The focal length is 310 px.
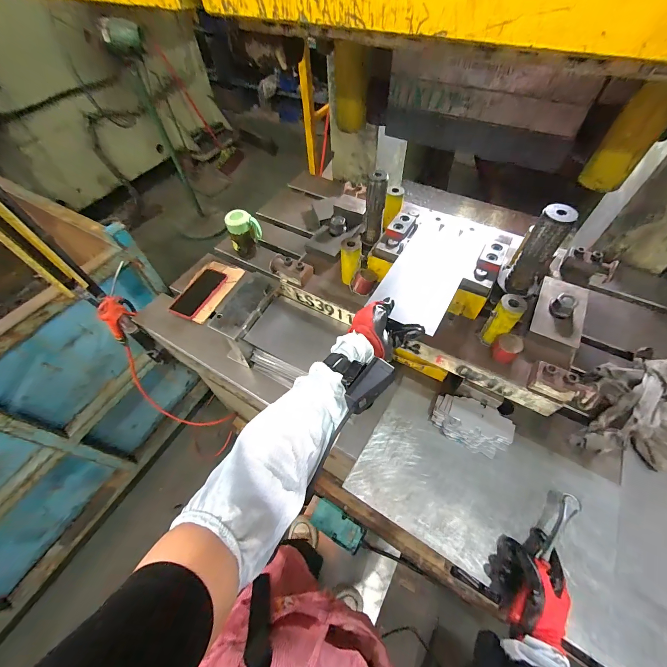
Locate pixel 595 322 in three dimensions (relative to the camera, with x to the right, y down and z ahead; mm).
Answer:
(629, -27, 740)

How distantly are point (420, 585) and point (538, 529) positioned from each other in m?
0.839

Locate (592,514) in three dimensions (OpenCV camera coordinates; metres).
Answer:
(0.443, 0.310, 0.527)

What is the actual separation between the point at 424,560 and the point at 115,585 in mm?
1406

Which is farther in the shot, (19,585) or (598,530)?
(19,585)

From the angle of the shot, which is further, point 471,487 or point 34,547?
point 34,547

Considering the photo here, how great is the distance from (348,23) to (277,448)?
1.103ft

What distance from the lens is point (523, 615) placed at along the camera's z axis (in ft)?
1.342

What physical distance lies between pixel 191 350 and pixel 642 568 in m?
0.938

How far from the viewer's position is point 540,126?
34.2 centimetres

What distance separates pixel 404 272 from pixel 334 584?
3.906ft

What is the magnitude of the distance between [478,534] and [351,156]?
1090mm

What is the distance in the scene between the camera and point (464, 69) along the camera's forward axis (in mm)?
339

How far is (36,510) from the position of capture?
1163mm

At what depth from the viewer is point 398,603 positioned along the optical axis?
1.112 m

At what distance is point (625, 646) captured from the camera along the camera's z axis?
0.436 metres

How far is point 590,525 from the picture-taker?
1.698ft

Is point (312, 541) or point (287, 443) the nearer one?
point (287, 443)

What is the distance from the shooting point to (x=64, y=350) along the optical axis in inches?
37.85

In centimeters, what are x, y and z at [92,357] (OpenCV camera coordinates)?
(-82.4, 8.0, 105.2)

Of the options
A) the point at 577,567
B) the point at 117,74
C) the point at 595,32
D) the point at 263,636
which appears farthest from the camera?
the point at 117,74

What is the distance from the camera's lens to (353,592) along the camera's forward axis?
42.43 inches

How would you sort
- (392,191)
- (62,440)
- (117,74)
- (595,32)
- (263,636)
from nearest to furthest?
(595,32) < (263,636) < (392,191) < (62,440) < (117,74)
